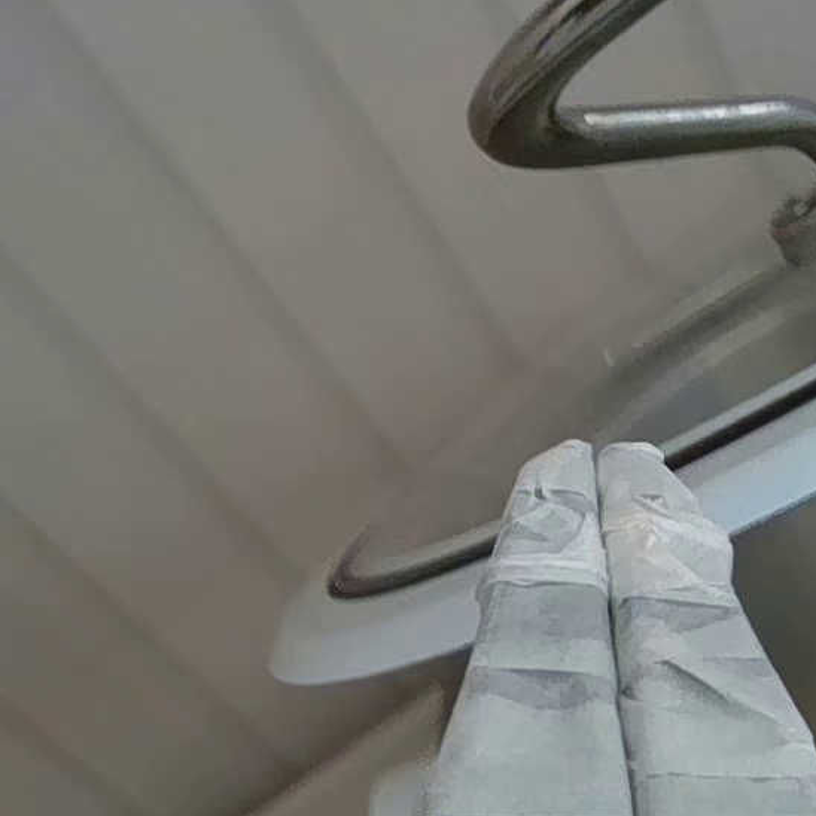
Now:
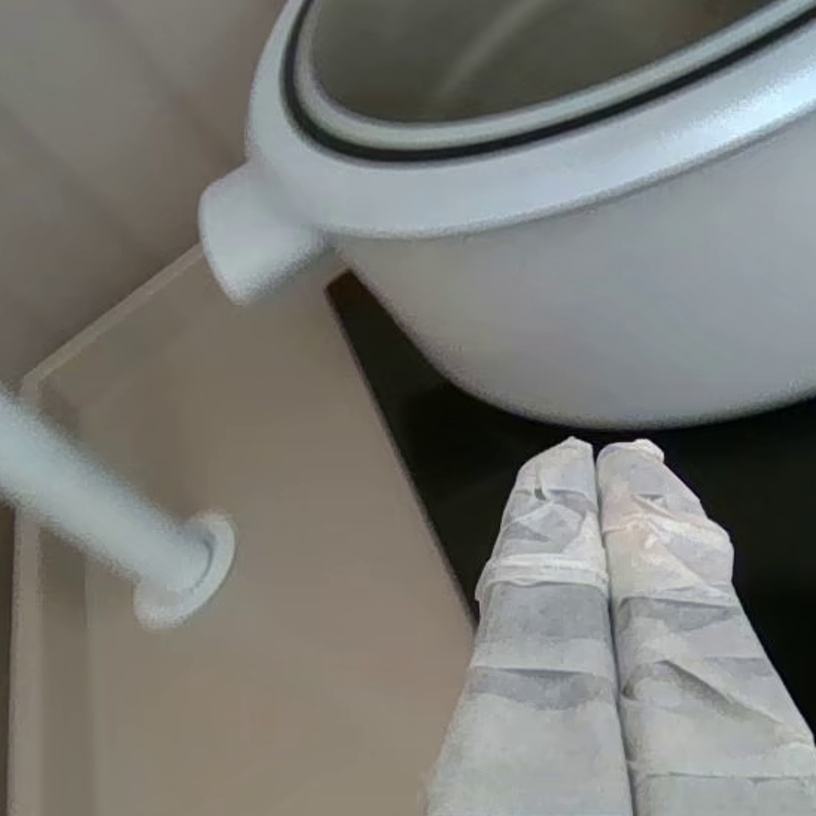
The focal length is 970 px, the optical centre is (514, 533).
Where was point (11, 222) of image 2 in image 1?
[142, 736]
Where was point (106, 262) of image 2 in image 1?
[236, 765]
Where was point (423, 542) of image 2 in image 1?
out of view
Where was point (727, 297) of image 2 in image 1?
out of view
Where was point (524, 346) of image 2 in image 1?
out of view
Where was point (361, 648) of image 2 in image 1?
out of view
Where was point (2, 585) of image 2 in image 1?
out of view
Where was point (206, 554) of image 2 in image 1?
out of view
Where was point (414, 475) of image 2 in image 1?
out of view
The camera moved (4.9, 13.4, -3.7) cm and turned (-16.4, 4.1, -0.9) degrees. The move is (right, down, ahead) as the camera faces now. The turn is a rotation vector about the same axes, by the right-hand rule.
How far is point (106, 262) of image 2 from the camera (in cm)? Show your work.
Match in image 1: (236, 765)
Lens distortion: small
Corrected for the turn = (236, 765) rotated by (16.4, -4.1, 0.9) degrees = (166, 480)
Parallax in y = 480 - 262 = 218 px
Pixels from centre = 480 - 533 = -53 px
Depth = (focal length · move down - pixels from centre · move ahead) / parallax = (970 · 13.4 - (-53) · (-3.7)) / 218 = (12998 - 196.1) / 218 = 12801.9 / 218 = 58.7 cm
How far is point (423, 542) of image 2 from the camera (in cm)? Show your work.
Match in image 1: out of view, so can't triangulate
Depth ≈ 36.7 cm
